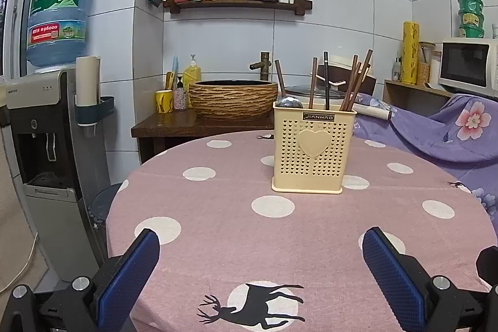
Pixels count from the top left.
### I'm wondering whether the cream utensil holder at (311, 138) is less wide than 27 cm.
yes

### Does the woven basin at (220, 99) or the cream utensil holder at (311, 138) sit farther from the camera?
I'd go with the woven basin.

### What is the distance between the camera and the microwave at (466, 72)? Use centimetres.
The depth is 80 cm.

